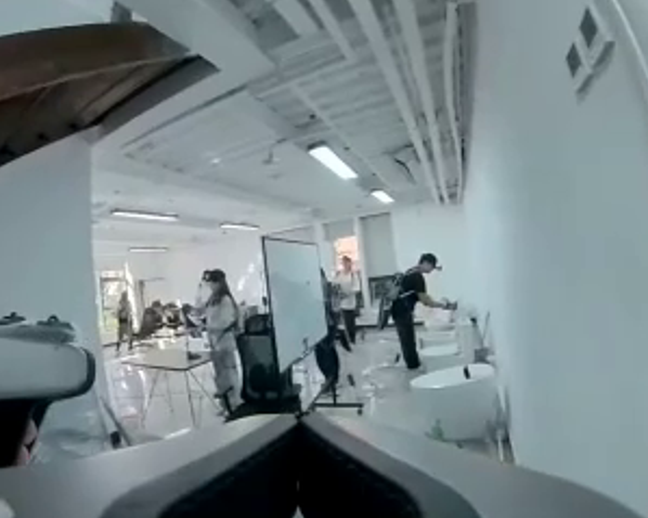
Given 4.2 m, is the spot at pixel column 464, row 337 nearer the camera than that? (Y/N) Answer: Y
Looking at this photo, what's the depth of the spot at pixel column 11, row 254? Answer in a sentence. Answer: The camera is 1.6 m from the spot at pixel column 11, row 254.
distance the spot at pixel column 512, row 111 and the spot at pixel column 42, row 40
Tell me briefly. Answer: Around 1.8 m, point to point.
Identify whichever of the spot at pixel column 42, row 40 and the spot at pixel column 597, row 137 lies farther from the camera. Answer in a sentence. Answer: The spot at pixel column 42, row 40 sits farther back.
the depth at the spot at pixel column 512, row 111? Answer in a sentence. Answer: I'd say 1.2 m.
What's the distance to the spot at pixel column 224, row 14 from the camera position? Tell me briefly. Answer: Estimated at 1.3 m.
